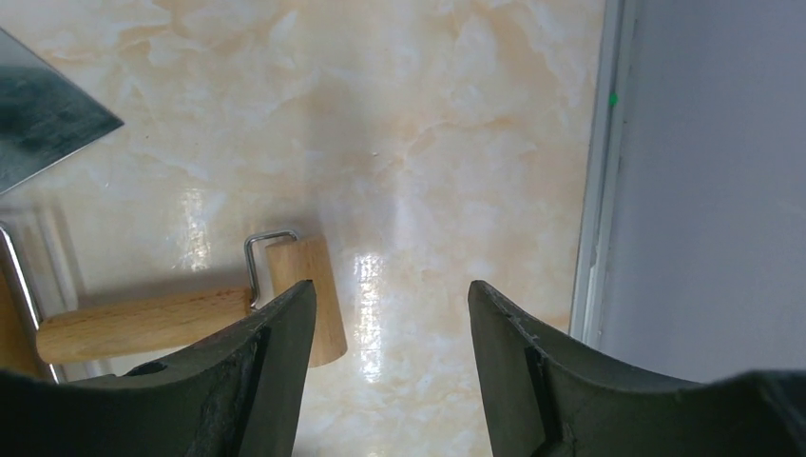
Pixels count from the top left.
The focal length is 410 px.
The left-right offset of the wooden roller near column 110, row 330 with respect to the end effector is 0.129 m to the left.
The wooden roller near column 110, row 330 sits 0.184 m from the camera.
